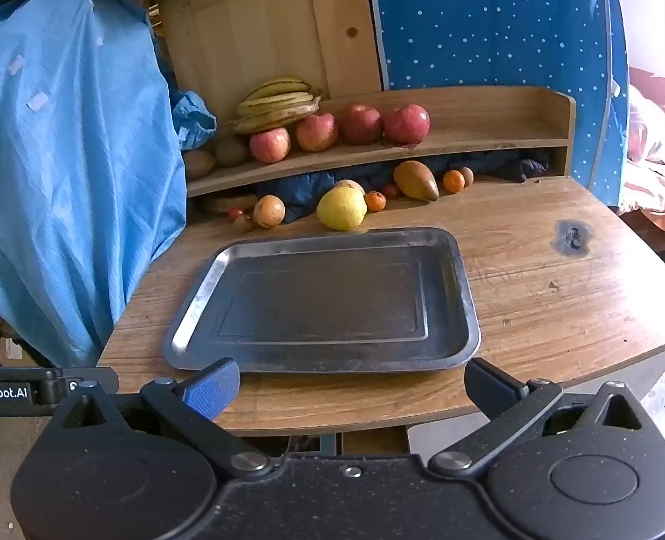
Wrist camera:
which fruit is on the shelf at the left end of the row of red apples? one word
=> bananas
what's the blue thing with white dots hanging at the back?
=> It's a piece of fabric, like a curtain.
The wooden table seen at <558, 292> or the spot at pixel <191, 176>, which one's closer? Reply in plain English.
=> Of the spot at pixel <191, 176> and the wooden table seen at <558, 292>, the shallower in depth is the wooden table seen at <558, 292>.
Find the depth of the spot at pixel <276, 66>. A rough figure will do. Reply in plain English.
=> The scene depth at the spot at pixel <276, 66> is 52 centimetres.
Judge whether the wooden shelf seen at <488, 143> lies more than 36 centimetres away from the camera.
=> yes
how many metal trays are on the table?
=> just one
